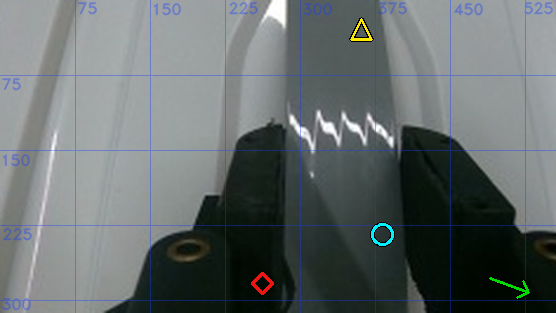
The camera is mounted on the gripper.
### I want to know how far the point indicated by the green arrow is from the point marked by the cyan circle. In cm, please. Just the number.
3

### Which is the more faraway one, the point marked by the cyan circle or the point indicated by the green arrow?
point marked by the cyan circle

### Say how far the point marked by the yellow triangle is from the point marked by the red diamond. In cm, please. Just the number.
6

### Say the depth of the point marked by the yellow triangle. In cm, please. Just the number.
11

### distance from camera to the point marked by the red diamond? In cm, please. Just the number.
7

